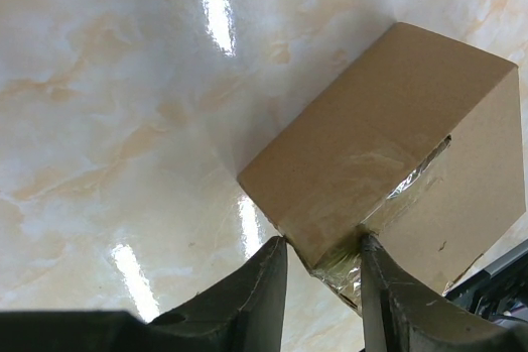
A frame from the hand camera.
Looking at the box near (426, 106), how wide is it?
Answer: I'd estimate 0.100 meters.
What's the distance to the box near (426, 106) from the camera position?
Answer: Looks like 0.142 meters.
